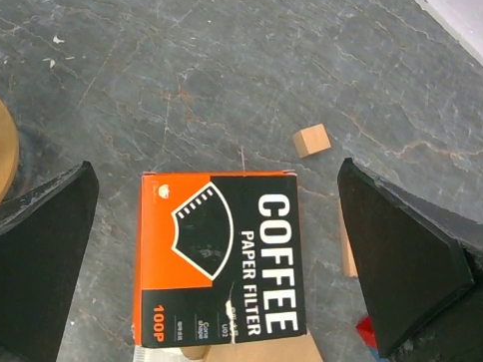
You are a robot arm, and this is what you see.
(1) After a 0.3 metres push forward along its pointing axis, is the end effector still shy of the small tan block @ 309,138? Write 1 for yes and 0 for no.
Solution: 0
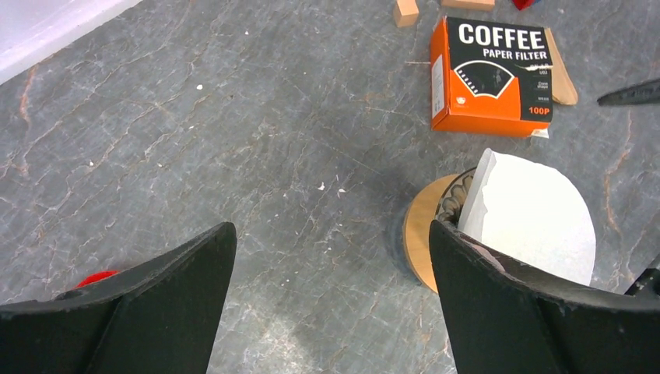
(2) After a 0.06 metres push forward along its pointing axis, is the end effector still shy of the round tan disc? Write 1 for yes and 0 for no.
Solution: 1
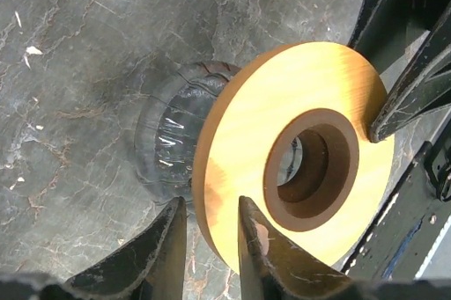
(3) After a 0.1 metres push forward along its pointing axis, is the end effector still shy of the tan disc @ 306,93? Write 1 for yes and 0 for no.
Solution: 0
